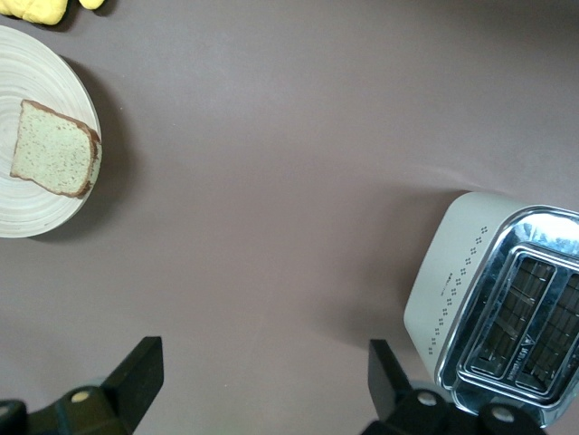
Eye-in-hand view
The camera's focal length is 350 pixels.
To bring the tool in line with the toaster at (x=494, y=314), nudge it right.
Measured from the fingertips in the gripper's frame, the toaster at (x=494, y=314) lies 23.0 cm to the right, 6.6 cm down and 20.0 cm forward.
